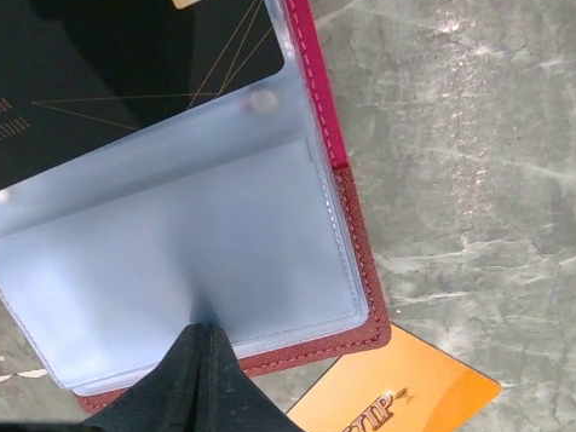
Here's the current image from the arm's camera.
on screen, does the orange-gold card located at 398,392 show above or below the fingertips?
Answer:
Below.
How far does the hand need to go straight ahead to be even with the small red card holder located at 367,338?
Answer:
Approx. 0.007m.
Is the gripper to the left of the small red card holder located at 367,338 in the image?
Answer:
Yes.
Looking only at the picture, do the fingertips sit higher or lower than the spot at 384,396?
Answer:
Higher.
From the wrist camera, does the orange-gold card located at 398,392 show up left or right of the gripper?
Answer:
Right.
